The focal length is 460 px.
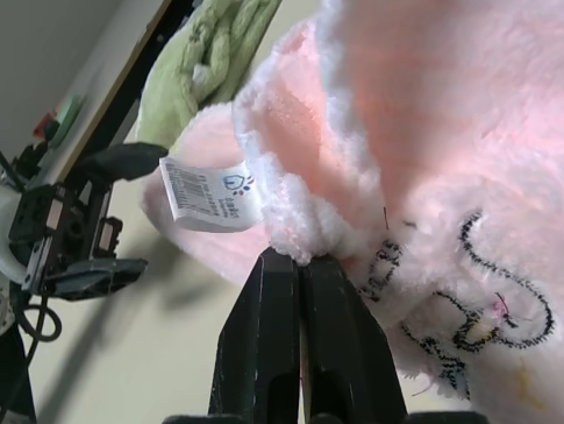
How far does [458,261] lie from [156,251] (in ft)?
0.978

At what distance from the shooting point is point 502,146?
0.122 metres

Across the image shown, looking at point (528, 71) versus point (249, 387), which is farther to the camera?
point (528, 71)

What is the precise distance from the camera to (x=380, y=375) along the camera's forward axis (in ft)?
0.266

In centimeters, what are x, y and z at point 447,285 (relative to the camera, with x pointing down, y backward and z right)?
(1.8, -11.4, 4.0)

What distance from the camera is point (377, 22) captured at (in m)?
0.123

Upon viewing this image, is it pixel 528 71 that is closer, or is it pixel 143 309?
pixel 528 71

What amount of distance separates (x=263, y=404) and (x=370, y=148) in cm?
8.3

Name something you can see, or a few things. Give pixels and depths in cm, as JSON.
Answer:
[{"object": "small white label", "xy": [208, 193], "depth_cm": 17.0}]

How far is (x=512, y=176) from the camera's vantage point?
0.118m

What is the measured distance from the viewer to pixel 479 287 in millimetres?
111

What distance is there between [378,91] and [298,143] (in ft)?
0.087

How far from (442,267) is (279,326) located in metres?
0.048

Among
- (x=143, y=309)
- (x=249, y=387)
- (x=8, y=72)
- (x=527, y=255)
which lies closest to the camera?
(x=249, y=387)

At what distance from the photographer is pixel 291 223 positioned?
0.385 feet

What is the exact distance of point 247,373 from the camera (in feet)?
0.268

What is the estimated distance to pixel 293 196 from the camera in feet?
0.390

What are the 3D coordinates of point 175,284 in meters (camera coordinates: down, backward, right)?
(0.052, -0.318, -0.076)
